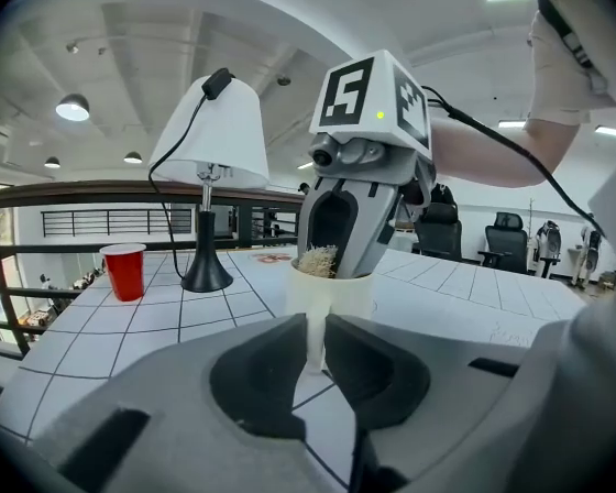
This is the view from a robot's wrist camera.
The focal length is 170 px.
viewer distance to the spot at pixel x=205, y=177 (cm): 25.5
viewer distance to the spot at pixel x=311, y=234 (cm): 16.4
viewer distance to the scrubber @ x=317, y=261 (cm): 13.1
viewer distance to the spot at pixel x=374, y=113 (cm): 8.0
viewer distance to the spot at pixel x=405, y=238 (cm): 155.4
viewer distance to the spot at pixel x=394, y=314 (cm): 23.2
